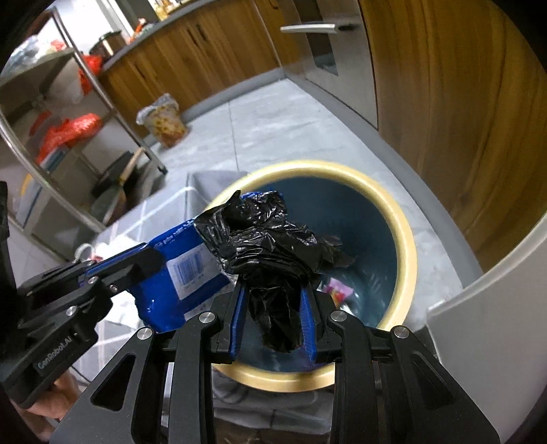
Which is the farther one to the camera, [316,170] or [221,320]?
[316,170]

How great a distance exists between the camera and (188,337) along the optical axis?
63mm

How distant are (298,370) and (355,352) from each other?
0.130 meters

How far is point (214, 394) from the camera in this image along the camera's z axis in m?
0.174

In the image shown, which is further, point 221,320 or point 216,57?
point 216,57

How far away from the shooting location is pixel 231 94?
3.994 ft

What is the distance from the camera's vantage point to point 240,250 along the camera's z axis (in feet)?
0.344

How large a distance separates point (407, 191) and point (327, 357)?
0.543 metres

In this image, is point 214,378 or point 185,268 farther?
point 214,378

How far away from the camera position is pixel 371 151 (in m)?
0.587

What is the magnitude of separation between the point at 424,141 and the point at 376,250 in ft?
0.845

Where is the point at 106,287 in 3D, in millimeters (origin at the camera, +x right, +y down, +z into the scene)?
(-90, 33, 83)

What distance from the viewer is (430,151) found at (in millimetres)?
297

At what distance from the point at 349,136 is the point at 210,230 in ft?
2.250

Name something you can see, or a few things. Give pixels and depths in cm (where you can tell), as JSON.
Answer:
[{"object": "round trash bin", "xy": [405, 232], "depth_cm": 16.6}, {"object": "white curved wall", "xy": [496, 307]}, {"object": "flat blue wrapper", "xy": [171, 290], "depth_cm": 13.2}, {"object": "crumpled black plastic bag", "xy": [270, 246], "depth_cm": 10.0}, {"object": "lined waste basket", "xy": [164, 120], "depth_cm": 99.0}, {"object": "metal shelf rack", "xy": [101, 89]}]

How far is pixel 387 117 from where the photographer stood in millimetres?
390

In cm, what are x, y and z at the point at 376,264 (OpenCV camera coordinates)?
(13.0, 4.9, 24.4)

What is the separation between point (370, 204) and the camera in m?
0.213
